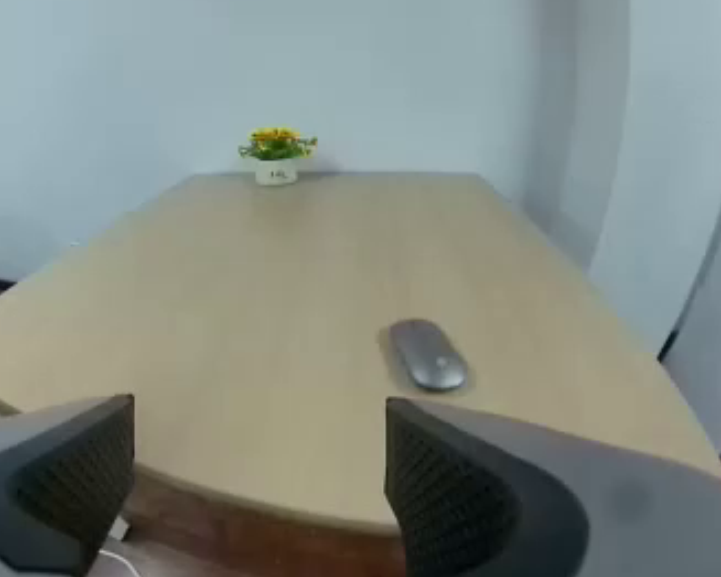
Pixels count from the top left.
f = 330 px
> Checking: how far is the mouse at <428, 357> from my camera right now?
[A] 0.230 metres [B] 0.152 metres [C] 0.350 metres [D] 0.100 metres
[C] 0.350 metres
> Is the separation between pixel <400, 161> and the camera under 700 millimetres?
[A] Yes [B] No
[B] No
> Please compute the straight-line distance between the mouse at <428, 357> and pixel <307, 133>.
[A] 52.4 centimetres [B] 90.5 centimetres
[B] 90.5 centimetres
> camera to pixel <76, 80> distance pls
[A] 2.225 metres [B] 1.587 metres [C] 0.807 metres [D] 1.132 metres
[C] 0.807 metres
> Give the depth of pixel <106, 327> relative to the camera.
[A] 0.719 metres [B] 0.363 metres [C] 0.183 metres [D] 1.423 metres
[B] 0.363 metres
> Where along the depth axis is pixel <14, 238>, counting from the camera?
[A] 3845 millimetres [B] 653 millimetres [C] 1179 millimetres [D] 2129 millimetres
[C] 1179 millimetres
